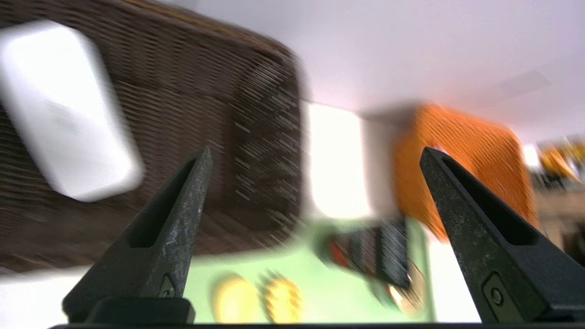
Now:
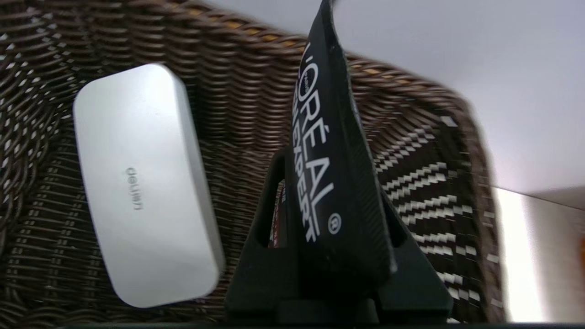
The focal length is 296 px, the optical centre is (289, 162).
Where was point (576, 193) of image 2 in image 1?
[387, 113]
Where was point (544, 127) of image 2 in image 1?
[350, 69]
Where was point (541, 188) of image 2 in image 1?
[367, 111]
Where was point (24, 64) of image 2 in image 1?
out of view
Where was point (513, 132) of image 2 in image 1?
[334, 72]
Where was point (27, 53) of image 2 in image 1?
out of view
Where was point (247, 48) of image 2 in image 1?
[136, 15]
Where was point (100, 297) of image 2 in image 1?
[47, 200]
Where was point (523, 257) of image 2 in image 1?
[355, 157]
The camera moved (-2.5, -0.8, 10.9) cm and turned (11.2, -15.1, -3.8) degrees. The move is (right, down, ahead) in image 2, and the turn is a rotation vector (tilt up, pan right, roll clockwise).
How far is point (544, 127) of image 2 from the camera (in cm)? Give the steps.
Match in image 1: (350, 69)
Lens distortion: small
With the camera's turn undone = (350, 69) rotated by (-11.2, 15.1, 3.8) degrees = (438, 131)
Shift in x = 438 - 544 = -106 px
Pixels from centre = 438 - 289 = 149 px
Depth = (focal length * move right - pixels from centre * move ahead) / shift = (296 * (-2.5) - 149 * 10.9) / (-106) = (-740 - 1624.1) / (-106) = -2364.1 / (-106) = 22.3 cm
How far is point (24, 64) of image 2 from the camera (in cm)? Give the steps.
Match in image 1: out of view, so can't triangulate
Depth by eye ≈ 17.0 cm
